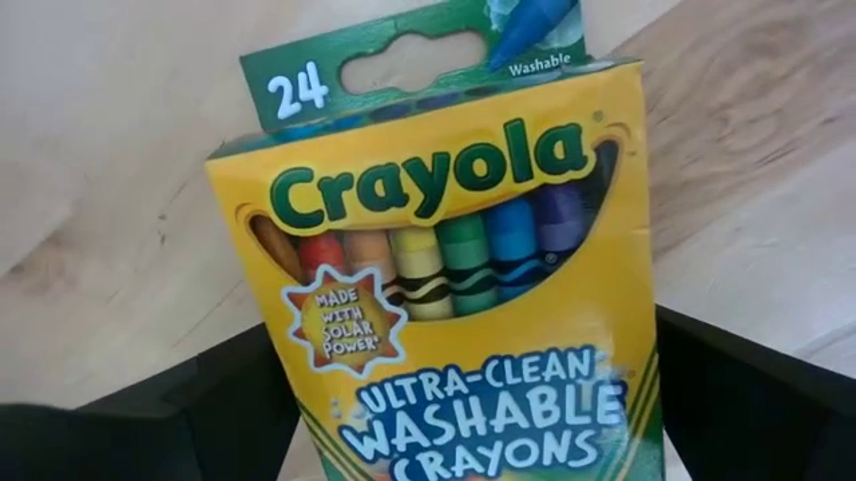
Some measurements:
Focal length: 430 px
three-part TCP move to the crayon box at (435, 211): Left by 9 mm, up by 37 mm, back by 30 mm
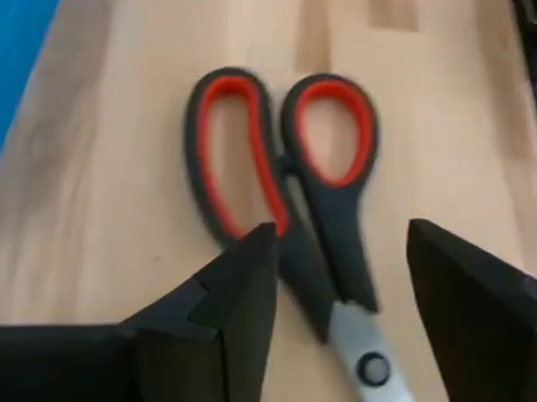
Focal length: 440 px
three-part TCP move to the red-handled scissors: Left by 2 mm, down by 35 mm, forward by 34 mm
